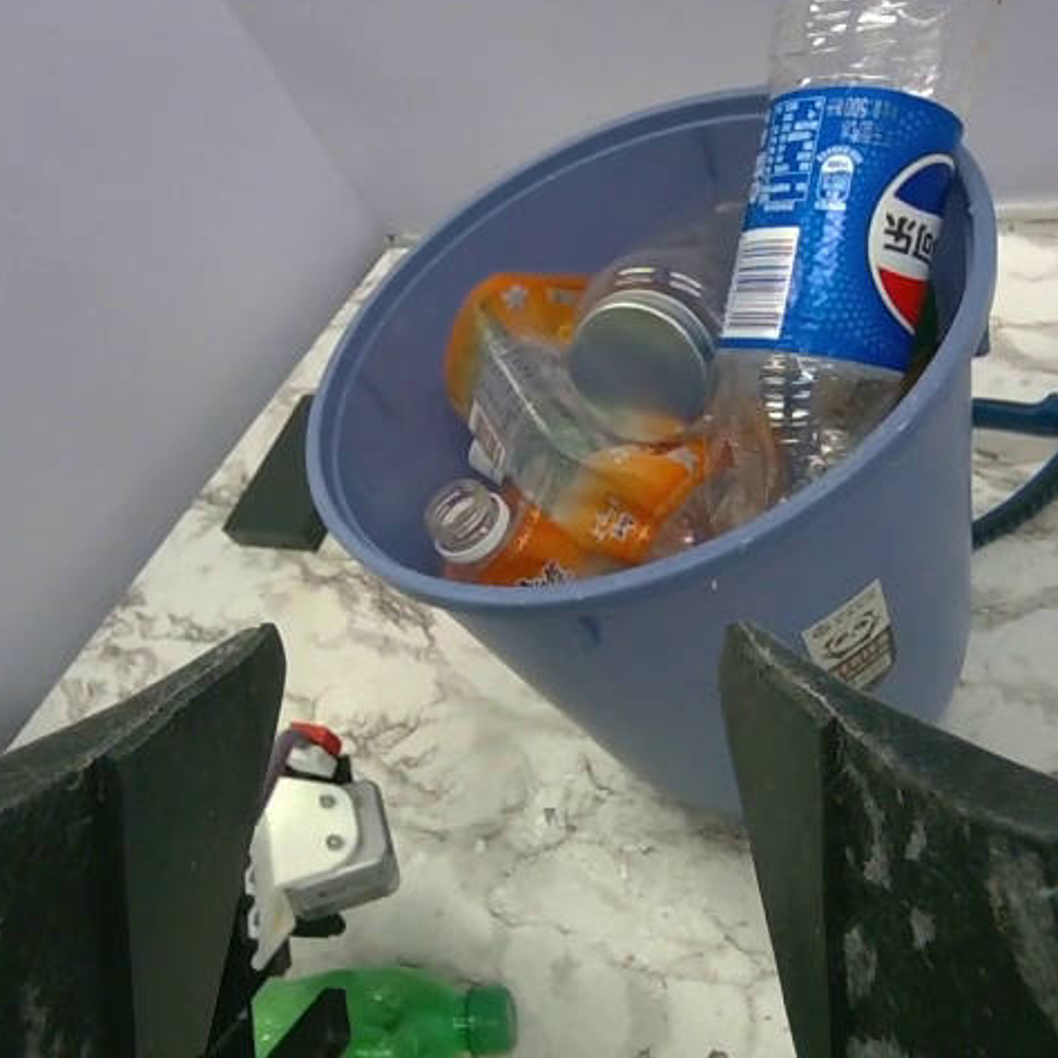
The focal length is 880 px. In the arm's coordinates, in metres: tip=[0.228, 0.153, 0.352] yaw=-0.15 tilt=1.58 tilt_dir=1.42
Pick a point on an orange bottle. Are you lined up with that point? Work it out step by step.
Orange bottle: at (492, 539)
Going straight down, the gripper lands at: (837, 1029)
Offset right in the image ≈ -0.057 m
Offset up in the image ≈ 0.125 m
Image right, in the arm's axes = (cos(yaw), sin(yaw)) = (cos(-0.15), sin(-0.15)) = (0.989, -0.149)
Image up, in the arm's axes = (-sin(yaw), cos(yaw)) = (0.149, 0.989)
Move = offset right · image right + offset up · image up = -0.057 · (0.989, -0.149) + 0.125 · (0.149, 0.989) = (-0.038, 0.132) m
New position = tip + move = (0.228, 0.153) + (-0.038, 0.132) = (0.190, 0.285) m
Distance to move = √((-0.038)² + 0.132²) = 0.137 m
Lined up (within 0.02 m)? 0.137 ≥ 0.02, so no
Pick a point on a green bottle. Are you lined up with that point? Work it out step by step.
Green bottle: at (407, 1014)
Going straight down, the gripper lands at: (837, 1029)
Offset right in the image ≈ -0.199 m
Offset up in the image ≈ 0.016 m
Image right, in the arm's axes = (cos(yaw), sin(yaw)) = (cos(-0.15), sin(-0.15)) = (0.989, -0.149)
Image up, in the arm's axes = (-sin(yaw), cos(yaw)) = (0.149, 0.989)
Move = offset right · image right + offset up · image up = -0.199 · (0.989, -0.149) + 0.016 · (0.149, 0.989) = (-0.194, 0.045) m
New position = tip + move = (0.228, 0.153) + (-0.194, 0.045) = (0.034, 0.198) m
Distance to move = √((-0.194)² + 0.045²) = 0.199 m
Lined up (within 0.02 m)? 0.199 ≥ 0.02, so no
